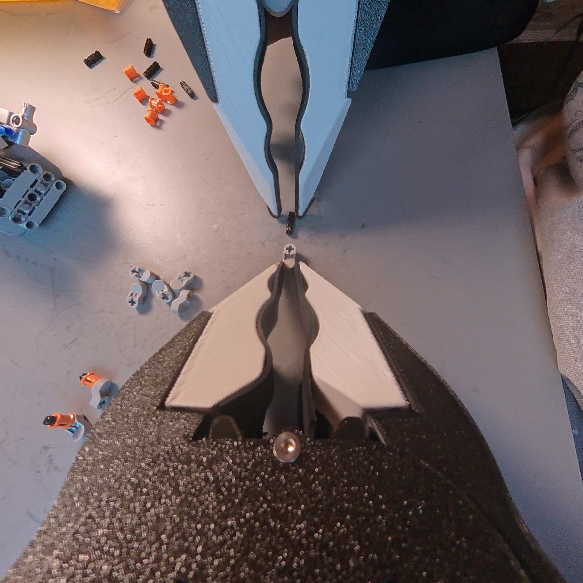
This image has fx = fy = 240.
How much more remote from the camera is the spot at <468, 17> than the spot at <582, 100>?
3.3 centimeters
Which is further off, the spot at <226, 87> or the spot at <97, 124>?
the spot at <97, 124>
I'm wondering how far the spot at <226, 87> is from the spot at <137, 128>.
11.9 centimeters
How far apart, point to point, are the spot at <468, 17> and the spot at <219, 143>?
19.8 centimeters
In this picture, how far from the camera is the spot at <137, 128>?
18.7 centimeters
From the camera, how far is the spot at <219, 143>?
18.0 centimeters
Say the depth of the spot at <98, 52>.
20.1 centimeters
